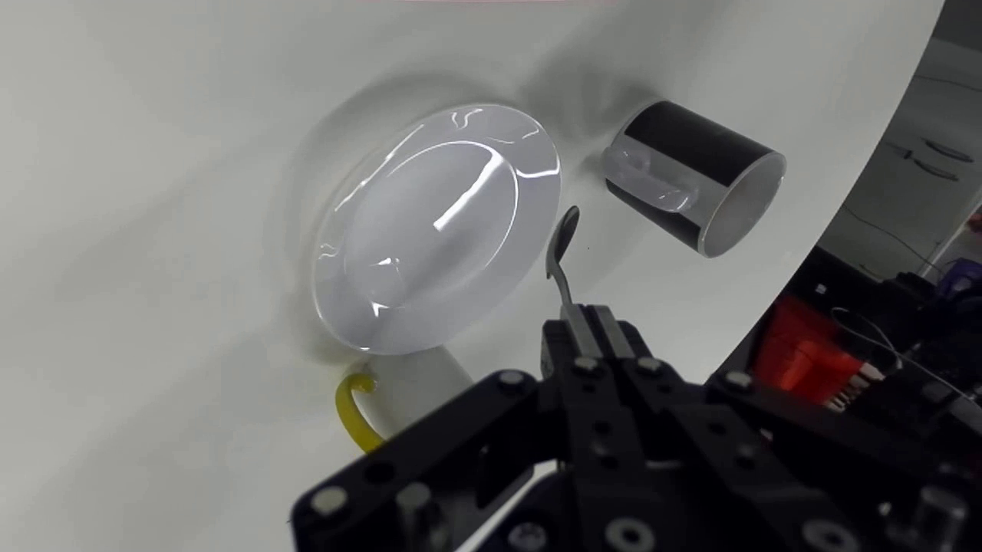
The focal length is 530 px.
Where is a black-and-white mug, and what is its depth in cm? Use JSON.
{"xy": [694, 149], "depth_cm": 37.4}
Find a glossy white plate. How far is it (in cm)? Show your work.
Location: (430, 229)
Endpoints: (316, 313), (553, 143)
Size in pixels = sqrt((553 - 316)^2 + (313 - 143)^2) = 292 px
Actual size ≈ 18.7 cm
Distance from the camera = focal length * actual size / size in pixels = 530 * 18.7 / 292 = 33.9 cm
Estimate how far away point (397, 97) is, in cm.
27.8
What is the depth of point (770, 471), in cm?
8.5
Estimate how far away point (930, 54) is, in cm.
201.2
